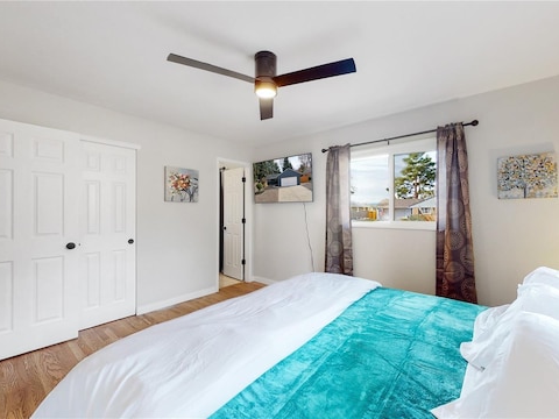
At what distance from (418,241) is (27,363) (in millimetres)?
3849

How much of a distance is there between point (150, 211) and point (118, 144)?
0.86 m

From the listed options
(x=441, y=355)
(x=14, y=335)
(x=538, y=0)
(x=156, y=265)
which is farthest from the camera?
(x=156, y=265)

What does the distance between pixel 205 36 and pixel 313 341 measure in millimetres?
2010

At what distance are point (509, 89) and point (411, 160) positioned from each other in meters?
1.04

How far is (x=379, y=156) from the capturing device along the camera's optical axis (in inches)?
128

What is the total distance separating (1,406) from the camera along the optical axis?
70.0 inches

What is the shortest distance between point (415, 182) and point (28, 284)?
13.2 feet

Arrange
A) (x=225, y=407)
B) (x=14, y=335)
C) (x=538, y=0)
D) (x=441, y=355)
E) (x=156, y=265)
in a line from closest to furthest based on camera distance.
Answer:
1. (x=225, y=407)
2. (x=441, y=355)
3. (x=538, y=0)
4. (x=14, y=335)
5. (x=156, y=265)

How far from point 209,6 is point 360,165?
2.49m

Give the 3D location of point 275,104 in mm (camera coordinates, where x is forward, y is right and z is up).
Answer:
(2852, -34, 1159)

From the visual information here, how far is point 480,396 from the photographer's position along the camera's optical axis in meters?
0.77

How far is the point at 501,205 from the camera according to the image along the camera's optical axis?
2381 millimetres

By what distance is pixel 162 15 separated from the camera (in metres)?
1.62

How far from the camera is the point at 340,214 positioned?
340 cm

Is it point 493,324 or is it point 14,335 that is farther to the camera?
point 14,335

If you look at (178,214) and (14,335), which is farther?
(178,214)

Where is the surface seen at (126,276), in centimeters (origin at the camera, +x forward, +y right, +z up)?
(322, -183, -81)

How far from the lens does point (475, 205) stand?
2515 millimetres

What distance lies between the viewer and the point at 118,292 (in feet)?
10.3

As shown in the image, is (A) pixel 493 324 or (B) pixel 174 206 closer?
(A) pixel 493 324

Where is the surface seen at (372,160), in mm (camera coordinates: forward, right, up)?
(3330, 1225, 648)

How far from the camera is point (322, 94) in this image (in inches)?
103
